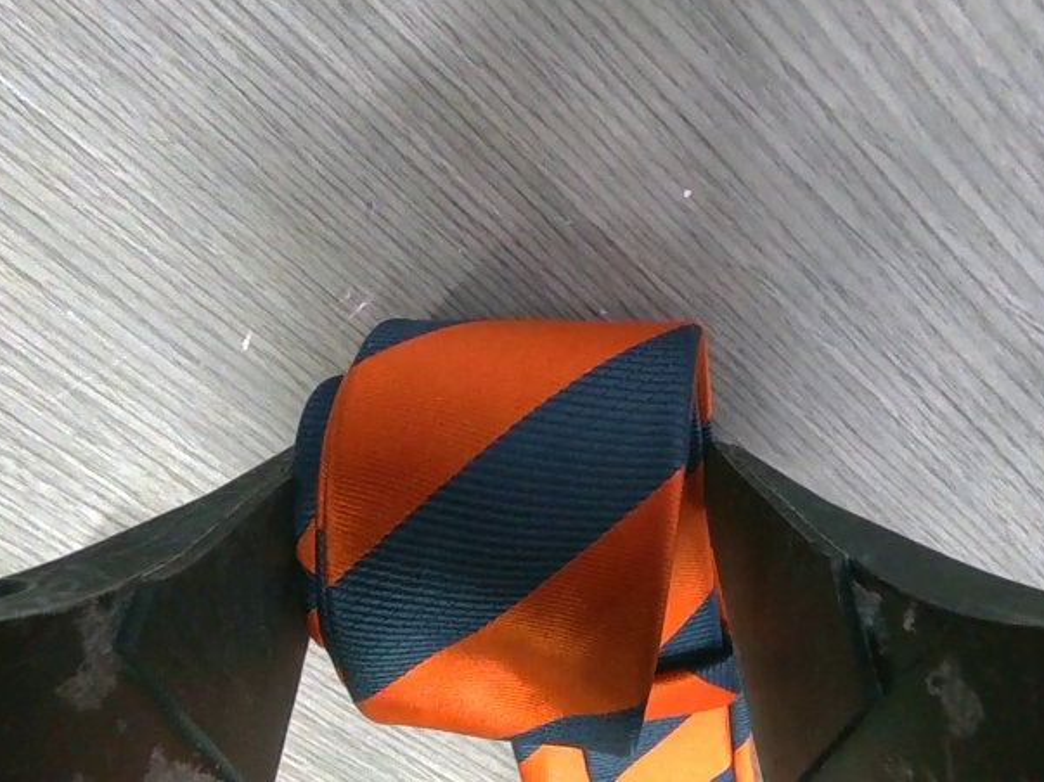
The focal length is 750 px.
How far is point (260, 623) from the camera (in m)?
0.107
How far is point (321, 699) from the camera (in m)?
0.181
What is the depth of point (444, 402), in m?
0.106
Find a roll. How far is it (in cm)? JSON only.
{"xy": [504, 487], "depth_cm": 10.2}
